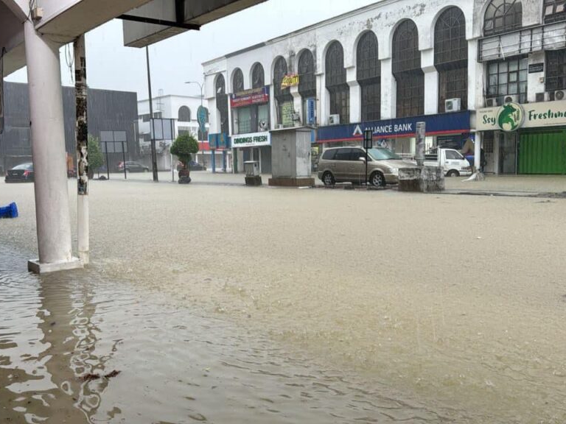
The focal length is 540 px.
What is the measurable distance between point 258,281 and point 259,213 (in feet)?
21.8

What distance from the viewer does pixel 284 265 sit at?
6.32 m

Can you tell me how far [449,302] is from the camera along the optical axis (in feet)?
15.5

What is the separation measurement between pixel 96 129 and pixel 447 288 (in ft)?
205

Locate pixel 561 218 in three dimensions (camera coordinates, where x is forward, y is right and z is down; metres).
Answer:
(10.24, 5.23, 0.12)

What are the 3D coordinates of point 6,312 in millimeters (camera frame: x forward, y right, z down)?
(4511, -2340, 850)

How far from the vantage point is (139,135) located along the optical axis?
67392 millimetres

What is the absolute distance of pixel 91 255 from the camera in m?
7.28

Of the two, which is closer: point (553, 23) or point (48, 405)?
point (48, 405)

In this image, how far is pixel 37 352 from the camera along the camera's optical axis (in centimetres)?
356

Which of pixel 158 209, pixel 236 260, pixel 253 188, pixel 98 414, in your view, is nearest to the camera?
pixel 98 414

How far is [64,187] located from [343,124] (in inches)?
1265

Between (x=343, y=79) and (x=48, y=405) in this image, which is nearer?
(x=48, y=405)

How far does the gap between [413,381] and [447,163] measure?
25.2m

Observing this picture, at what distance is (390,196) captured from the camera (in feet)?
52.5

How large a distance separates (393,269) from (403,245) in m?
1.58

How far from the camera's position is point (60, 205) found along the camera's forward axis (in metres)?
6.25

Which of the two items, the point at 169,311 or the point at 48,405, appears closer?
the point at 48,405

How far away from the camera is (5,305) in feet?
15.5

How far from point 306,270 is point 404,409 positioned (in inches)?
130

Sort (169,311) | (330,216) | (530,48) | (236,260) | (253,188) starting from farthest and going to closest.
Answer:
1. (530,48)
2. (253,188)
3. (330,216)
4. (236,260)
5. (169,311)

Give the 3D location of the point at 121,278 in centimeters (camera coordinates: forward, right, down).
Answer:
(582, -176, 72)

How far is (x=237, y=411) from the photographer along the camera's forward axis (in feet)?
9.00
